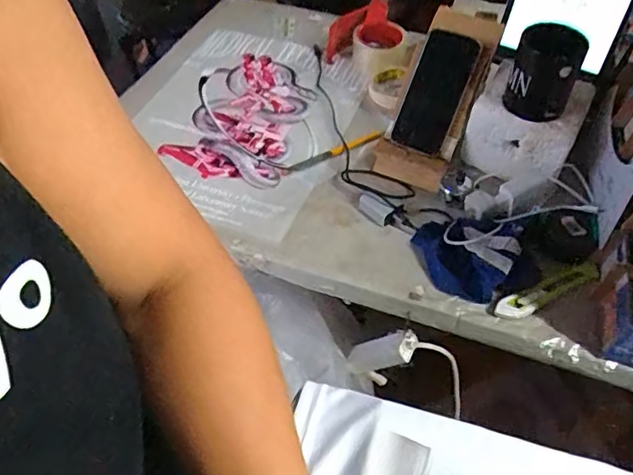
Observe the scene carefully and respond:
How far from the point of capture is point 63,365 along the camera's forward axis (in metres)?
0.23

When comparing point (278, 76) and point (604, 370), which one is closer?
point (604, 370)

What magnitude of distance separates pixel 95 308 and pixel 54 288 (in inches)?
1.34

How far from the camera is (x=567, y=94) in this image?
2.219 feet

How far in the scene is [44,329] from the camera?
8.37 inches

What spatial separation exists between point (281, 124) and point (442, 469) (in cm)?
63.1

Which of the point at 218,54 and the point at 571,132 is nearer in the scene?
the point at 571,132

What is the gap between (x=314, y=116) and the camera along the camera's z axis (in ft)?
3.00

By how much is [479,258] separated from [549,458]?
0.28 metres

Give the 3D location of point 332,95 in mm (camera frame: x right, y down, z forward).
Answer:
(28, -249, 942)

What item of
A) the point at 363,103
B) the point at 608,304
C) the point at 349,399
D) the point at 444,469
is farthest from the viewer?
the point at 363,103

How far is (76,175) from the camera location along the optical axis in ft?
0.82

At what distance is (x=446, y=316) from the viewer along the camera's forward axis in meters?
0.65

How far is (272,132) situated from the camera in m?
0.88

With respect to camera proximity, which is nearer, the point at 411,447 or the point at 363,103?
the point at 411,447

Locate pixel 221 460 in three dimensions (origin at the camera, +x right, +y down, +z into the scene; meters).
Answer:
(-0.052, 0.124, 0.303)

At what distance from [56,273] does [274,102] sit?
2.430 ft

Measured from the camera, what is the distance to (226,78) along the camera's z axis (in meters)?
0.97

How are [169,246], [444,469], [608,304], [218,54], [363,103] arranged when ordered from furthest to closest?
[218,54] → [363,103] → [608,304] → [444,469] → [169,246]

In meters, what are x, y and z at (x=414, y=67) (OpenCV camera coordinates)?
(0.181, -0.313, 0.979)

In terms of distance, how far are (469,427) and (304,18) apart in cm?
91.2

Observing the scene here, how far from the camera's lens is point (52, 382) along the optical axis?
8.97 inches

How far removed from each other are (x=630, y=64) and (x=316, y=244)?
1.590 ft
